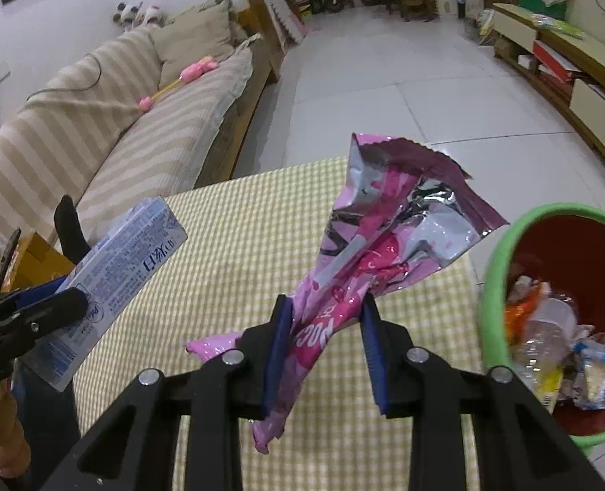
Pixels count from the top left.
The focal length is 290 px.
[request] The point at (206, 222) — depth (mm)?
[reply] It's 382 millimetres away.
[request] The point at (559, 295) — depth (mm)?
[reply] It's 226 millimetres away.
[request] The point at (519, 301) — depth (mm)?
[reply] It's 233 millimetres away.
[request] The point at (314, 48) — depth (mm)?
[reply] It's 2050 millimetres away.
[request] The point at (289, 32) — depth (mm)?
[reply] It's 2176 millimetres away.
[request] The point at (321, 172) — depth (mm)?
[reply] It's 366 millimetres away.
